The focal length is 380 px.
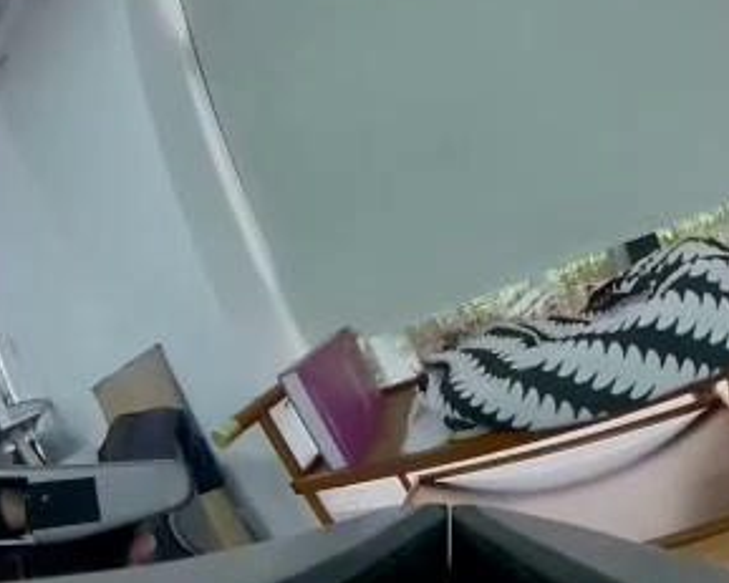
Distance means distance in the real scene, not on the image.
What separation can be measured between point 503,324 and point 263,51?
985 mm

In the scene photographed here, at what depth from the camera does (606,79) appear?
24.71 inches

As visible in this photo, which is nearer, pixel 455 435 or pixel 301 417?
pixel 455 435

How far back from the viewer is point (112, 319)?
1.27m

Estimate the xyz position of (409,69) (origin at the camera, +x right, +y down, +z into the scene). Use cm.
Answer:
(8.7, -51.3, 82.0)

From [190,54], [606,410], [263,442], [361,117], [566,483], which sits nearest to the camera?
[606,410]

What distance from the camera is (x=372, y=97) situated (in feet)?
2.88

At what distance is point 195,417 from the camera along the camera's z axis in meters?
1.14

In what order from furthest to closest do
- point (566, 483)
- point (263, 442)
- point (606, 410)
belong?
point (263, 442)
point (566, 483)
point (606, 410)

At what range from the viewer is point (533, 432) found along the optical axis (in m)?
0.34

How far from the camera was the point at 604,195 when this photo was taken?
26.60 inches

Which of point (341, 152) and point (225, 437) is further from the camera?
point (341, 152)

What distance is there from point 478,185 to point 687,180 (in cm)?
44.6

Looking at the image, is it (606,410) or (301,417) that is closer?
(606,410)

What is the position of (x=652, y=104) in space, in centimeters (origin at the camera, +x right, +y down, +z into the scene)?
(55.5, -39.6, 59.3)

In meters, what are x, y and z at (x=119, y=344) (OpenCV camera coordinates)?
(-0.863, 0.170, 1.274)

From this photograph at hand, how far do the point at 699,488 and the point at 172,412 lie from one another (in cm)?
92.7

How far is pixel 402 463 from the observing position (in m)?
0.43

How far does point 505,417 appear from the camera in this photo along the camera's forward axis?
0.34 m

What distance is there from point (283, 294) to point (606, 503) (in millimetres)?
947

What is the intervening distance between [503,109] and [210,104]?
872 millimetres

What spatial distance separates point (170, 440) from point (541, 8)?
1.15m

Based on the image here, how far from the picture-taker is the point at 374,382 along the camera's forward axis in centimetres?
70.7
